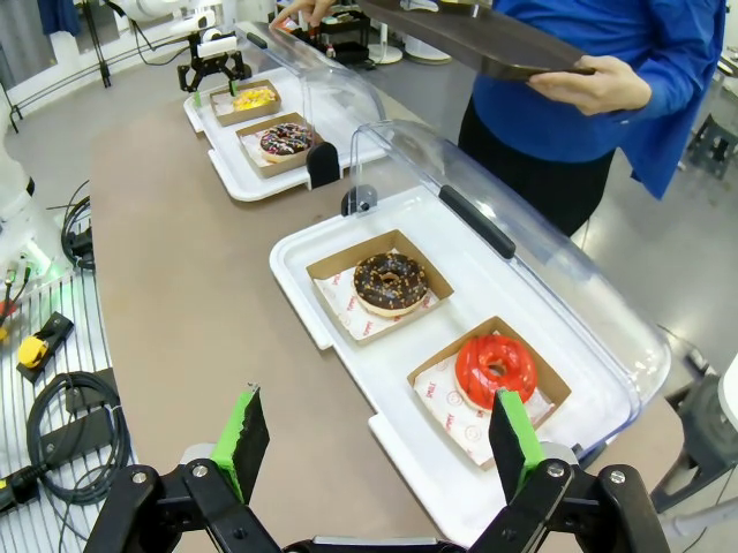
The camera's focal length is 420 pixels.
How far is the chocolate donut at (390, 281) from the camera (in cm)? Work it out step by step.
Physical size ≈ 9.1 cm
Opposite edges: (354, 285), (428, 285)
Size in the image = 428 − 354 = 74 px
Distance from the camera = focal length × physical size / size in the image = 420 × 9.1 / 74 = 51.6 cm
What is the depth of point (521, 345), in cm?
45.7
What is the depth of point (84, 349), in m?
0.64
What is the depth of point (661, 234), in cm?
194.2
